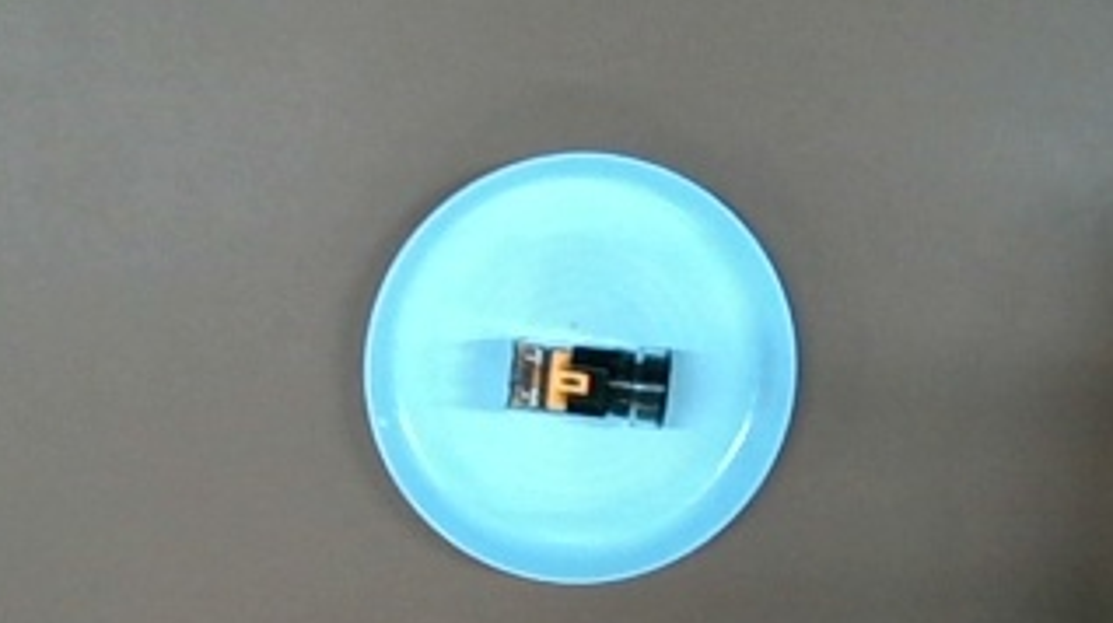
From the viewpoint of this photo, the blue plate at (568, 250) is 59 cm away.
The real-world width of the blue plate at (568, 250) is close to 19 cm.
